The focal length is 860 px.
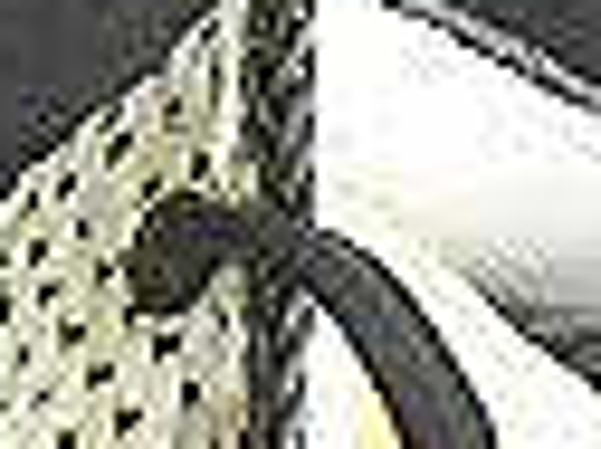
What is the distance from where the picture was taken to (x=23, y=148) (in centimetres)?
85.6

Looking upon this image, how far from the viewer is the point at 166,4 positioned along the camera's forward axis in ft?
3.284

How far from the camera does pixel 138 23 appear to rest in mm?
971

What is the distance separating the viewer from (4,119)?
0.849 meters

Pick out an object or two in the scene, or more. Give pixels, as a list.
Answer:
- dark curved handle (424, 377)
